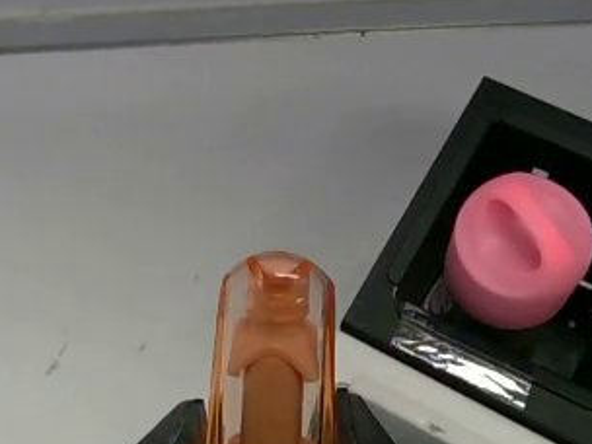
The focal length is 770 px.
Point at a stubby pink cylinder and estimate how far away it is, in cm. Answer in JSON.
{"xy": [520, 248], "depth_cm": 22.3}
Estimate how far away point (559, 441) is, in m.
0.225
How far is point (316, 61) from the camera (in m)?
0.434
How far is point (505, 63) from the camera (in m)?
0.427
